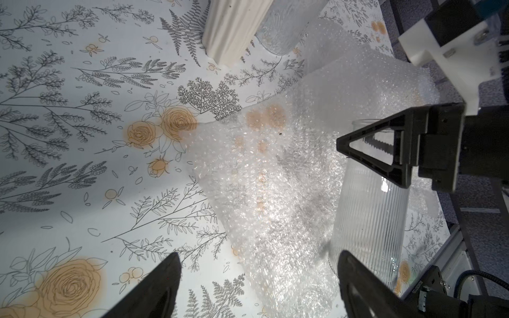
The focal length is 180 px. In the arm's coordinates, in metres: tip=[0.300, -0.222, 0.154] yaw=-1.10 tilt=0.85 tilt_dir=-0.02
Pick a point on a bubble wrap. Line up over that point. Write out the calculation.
Bubble wrap: at (269, 163)
Where the gripper would land: (203, 231)
Gap right in the picture ≈ 0.090 m
Gap up in the picture ≈ 0.084 m
Picture right, in the arm's axes = (cos(yaw), sin(yaw)) = (cos(-1.10), sin(-1.10)) = (0.454, -0.891)
Picture up, in the arm's axes = (-sin(yaw), cos(yaw)) = (0.891, 0.454)
Move = gap right × picture right + gap up × picture up = 0.090 × (0.454, -0.891) + 0.084 × (0.891, 0.454) = (0.116, -0.042) m
New position = tip + move = (0.300, -0.222) + (0.116, -0.042) = (0.416, -0.264) m
Distance to move = √(0.116² + (-0.042)²) = 0.123 m
Lined up to begin with (within 0.02 m)? 0.123 ≥ 0.02, so no
